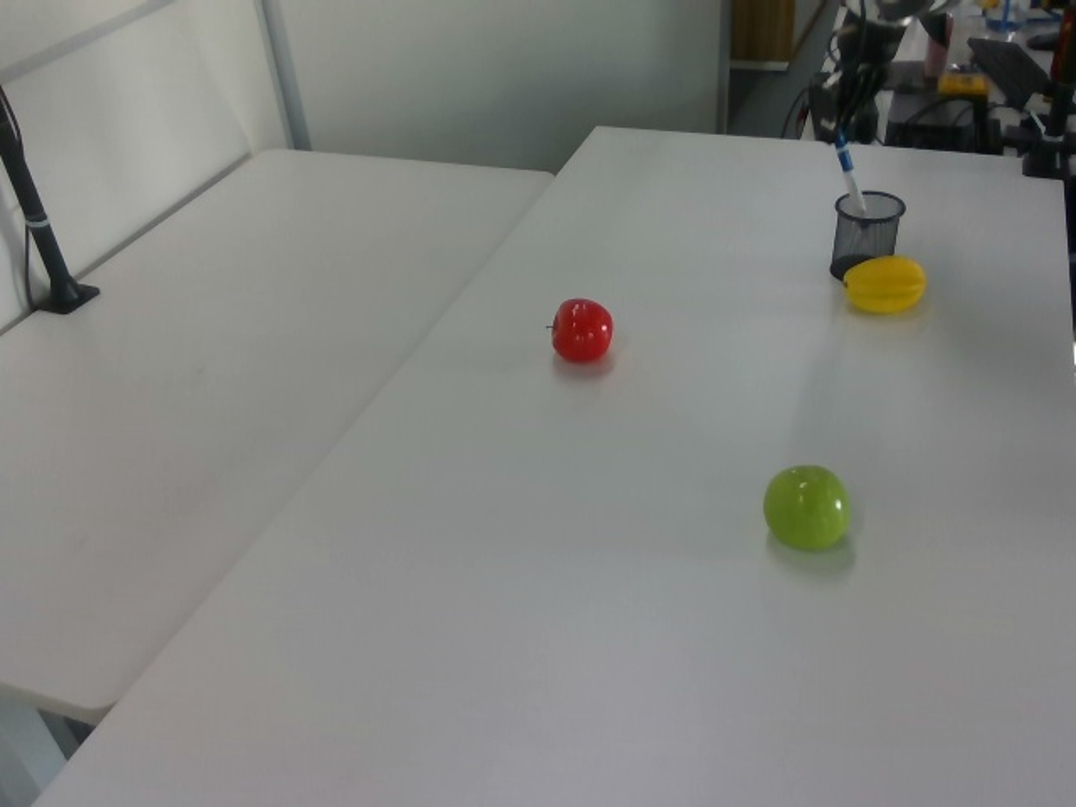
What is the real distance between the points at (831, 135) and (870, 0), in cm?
19.1
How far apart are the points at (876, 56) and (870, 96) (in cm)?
10.1
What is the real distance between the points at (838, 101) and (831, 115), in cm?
2.4
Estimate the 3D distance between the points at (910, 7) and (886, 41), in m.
0.17
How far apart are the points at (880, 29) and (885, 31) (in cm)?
0.6
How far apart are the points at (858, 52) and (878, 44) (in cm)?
2.5
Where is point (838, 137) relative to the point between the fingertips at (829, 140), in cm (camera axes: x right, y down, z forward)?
1.1, -0.4, -0.1
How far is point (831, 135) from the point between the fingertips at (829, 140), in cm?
2.4
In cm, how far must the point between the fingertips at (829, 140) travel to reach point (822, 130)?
3.0
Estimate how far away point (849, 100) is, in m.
1.30
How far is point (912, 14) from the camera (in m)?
1.08
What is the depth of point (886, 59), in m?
1.25
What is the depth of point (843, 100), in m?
1.31
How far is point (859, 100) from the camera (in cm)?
132.4
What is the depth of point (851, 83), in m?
1.29
